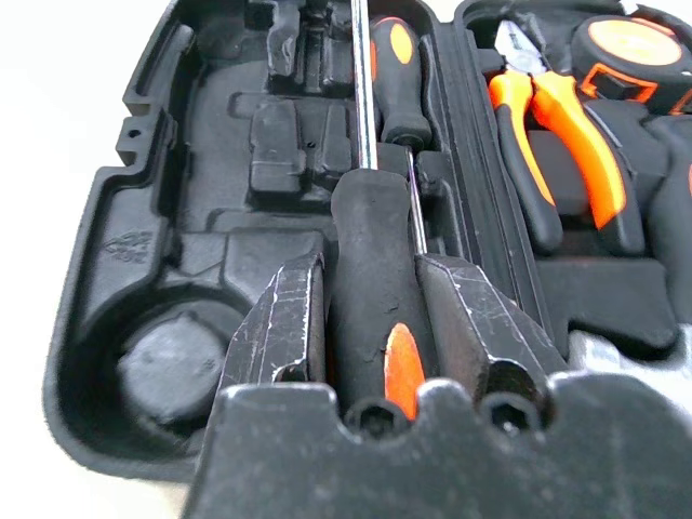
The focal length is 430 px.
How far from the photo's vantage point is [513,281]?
0.149 meters

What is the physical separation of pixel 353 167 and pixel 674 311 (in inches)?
5.07

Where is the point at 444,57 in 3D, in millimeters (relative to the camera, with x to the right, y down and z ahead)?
(51, -98, 209)

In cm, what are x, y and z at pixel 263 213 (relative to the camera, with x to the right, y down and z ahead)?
(-3.3, -1.8, 18.0)

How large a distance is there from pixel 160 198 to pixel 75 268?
0.040 meters

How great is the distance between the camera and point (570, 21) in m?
0.239

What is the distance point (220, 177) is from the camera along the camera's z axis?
18.8 centimetres

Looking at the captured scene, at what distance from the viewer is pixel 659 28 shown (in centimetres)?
23.0

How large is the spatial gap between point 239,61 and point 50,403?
0.185 meters

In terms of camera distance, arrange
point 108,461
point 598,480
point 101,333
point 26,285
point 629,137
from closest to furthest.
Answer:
point 598,480, point 108,461, point 101,333, point 26,285, point 629,137

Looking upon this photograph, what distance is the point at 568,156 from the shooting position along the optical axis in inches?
7.58

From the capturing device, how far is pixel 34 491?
0.407 ft

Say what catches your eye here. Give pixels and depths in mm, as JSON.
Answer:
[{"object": "screwdriver", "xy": [372, 282], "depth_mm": 93}]

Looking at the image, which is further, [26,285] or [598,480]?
[26,285]

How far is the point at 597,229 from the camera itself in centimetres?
17.6

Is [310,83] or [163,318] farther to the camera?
[310,83]

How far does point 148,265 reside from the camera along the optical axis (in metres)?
0.144

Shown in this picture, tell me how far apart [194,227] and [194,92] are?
8.1 cm
